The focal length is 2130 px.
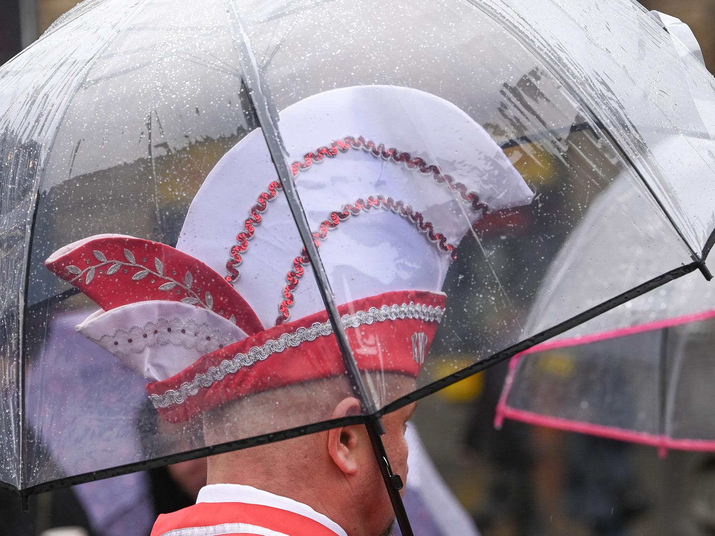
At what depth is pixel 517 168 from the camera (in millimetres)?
2780

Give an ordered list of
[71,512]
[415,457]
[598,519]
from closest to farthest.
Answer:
[415,457] < [71,512] < [598,519]

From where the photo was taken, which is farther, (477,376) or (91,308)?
(477,376)

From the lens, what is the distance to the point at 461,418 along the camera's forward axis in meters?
13.6

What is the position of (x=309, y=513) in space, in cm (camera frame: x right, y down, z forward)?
(-7, 35, 300)

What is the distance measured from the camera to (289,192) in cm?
266

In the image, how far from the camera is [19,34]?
9976mm

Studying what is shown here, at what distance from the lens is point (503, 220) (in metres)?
2.73

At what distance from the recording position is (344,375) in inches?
101

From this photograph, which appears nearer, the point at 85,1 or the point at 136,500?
the point at 85,1

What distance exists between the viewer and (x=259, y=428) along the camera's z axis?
264 cm

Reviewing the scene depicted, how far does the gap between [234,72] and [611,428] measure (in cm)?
376

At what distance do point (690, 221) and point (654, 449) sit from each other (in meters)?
9.09

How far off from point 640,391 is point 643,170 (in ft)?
11.9

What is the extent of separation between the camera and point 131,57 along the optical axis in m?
2.97

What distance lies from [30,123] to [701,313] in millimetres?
2321

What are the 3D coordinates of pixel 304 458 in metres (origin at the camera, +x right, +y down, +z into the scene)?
(-0.08, 0.27, 3.03)

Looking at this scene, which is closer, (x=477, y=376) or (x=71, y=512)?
(x=71, y=512)

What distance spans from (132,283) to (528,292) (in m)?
0.53

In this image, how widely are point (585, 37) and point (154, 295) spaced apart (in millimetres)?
745

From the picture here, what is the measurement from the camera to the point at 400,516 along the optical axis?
9.45 feet

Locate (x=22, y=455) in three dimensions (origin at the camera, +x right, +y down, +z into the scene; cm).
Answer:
(-45, 25, 282)

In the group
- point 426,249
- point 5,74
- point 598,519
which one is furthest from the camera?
point 598,519
